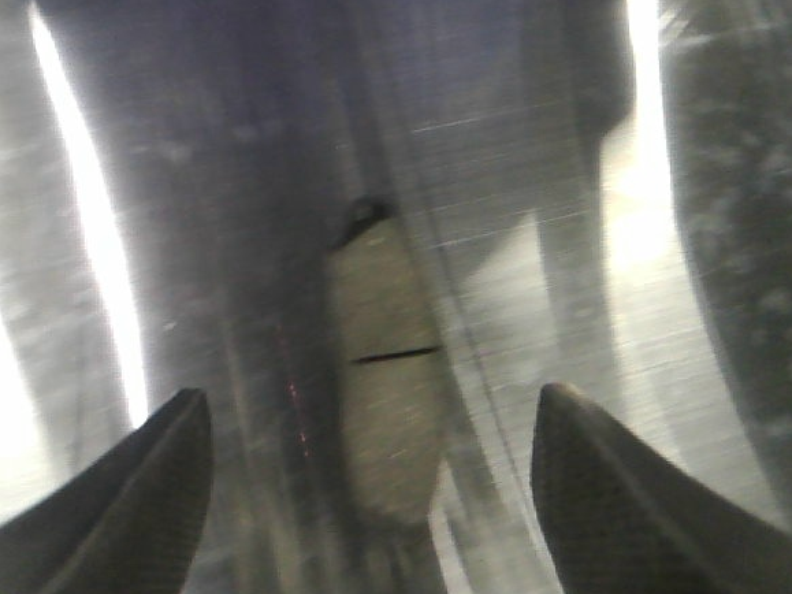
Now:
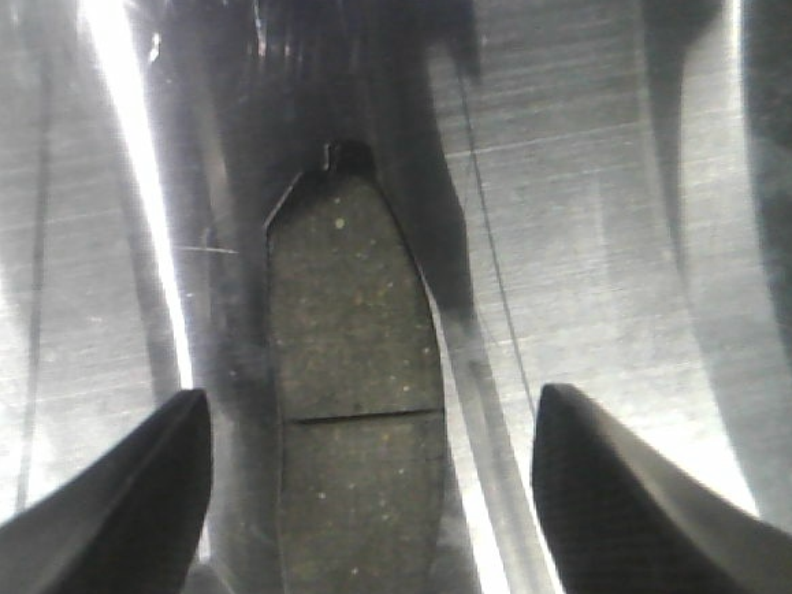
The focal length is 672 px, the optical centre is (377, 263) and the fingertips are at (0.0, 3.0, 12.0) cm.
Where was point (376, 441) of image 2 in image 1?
[403, 369]
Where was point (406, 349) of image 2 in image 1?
[420, 311]
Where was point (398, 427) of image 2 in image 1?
[417, 359]
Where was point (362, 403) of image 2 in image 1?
[393, 346]
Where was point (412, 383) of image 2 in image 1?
[424, 331]
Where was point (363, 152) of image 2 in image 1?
[383, 206]
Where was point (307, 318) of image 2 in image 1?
[356, 298]
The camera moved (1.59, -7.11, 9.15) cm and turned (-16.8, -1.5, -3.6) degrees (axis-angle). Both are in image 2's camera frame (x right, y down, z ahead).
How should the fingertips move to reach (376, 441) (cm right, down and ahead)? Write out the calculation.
Match in image 1: (403, 369)
Lens distortion: small
With the camera's turn undone = (403, 369) rotated by (16.8, 1.5, 3.6) degrees = (420, 173)
Shift in y = 173 - 441 = -268 px
Pixels from centre = 173 - 263 = -90 px
Depth = (focal length * move down - pixels from centre * move ahead) / shift = (672 * (-7.11) - (-90) * 9.15) / (-268) = (-4777.92 - (-823.5)) / (-268) = -3954.42 / (-268) = 14.8 cm
Right of the camera = (x - centre x) * depth / focal length = (376 - 377) * 14.8 / 672 = 0.0 cm
Down from the camera = (y - centre y) * depth / focal length = (441 - 263) * 14.8 / 672 = 3.9 cm
From the fingertips = (right, down, depth) - fingertips = (0.0, 3.9, 14.8) - (0.0, 3.0, 12.0) = (0.0, 0.9, 2.8) cm
Between the fingers? no
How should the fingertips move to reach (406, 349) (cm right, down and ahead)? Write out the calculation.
Match in image 1: (420, 311)
Lens distortion: small
With the camera's turn undone = (420, 311) rotated by (16.8, 1.5, 3.6) degrees = (442, 115)
Shift in y = 115 - 349 = -234 px
Pixels from centre = 115 - 263 = -148 px
Depth = (focal length * move down - pixels from centre * move ahead) / shift = (672 * (-7.11) - (-148) * 9.15) / (-234) = (-4777.92 - (-1354.2)) / (-234) = -3423.72 / (-234) = 14.6 cm
Right of the camera = (x - centre x) * depth / focal length = (406 - 377) * 14.6 / 672 = 0.6 cm
Down from the camera = (y - centre y) * depth / focal length = (349 - 263) * 14.6 / 672 = 1.9 cm
From the fingertips = (right, down, depth) - fingertips = (0.6, 1.9, 14.6) - (0.0, 3.0, 12.0) = (0.6, -1.1, 2.6) cm
Between the fingers? no
